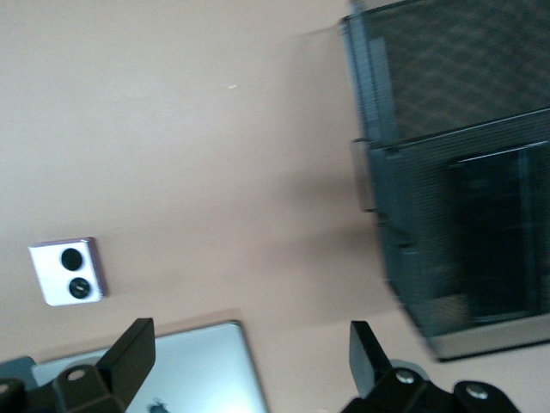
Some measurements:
Q: What is the depth separation between point 498,399 and point 242,106, the farther of the two?
[A] 0.509 metres [B] 0.298 metres [C] 1.483 metres [D] 0.869 metres
A: B
Q: Does the gap between the lens and point 76,294 exceed 0.18 metres?
[A] No [B] Yes
A: B
Q: Give the depth of point 345,105 relative to the camera.
[A] 0.918 metres [B] 0.390 metres [C] 0.598 metres [D] 0.254 metres
A: B
Q: I'd like the distance from the camera to point 511,310.
[A] 0.300 metres [B] 0.832 metres [C] 0.500 metres
A: A
